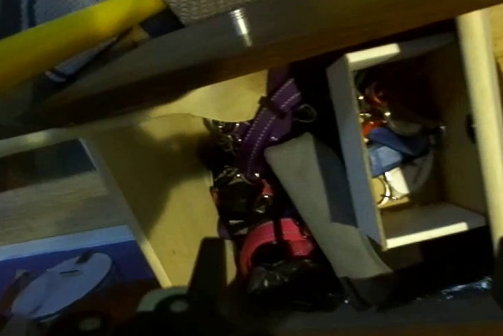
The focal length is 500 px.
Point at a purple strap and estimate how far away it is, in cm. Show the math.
Position in the image: (265, 131)
Edge pixels: (237, 167), (296, 87)
Size in the image = sqrt((296 - 237)^2 + (167 - 87)^2) = 99 px
Actual size: about 9.9 cm
Depth = focal length * actual size / size in the image = 500 * 9.9 / 99 = 50.0 cm
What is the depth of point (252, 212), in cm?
52.0
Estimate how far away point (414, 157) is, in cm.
43.1
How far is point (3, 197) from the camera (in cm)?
185.3
